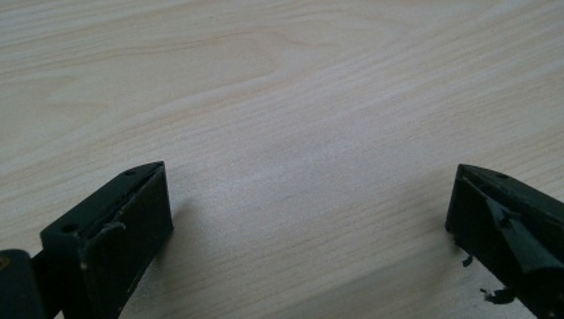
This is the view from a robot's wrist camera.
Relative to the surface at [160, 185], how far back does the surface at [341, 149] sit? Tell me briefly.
It's 3.3 centimetres farther away.

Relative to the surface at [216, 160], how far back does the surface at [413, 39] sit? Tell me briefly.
It's 2.5 centimetres farther away.

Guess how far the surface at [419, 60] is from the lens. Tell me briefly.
13.6 centimetres, roughly.

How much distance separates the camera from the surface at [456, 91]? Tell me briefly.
About 12.9 centimetres from the camera.

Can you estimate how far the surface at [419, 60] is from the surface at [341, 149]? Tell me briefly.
Roughly 6.2 centimetres.

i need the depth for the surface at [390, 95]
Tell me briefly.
12.8 centimetres.

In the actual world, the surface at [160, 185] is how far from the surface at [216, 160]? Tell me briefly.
About 3.4 centimetres apart.

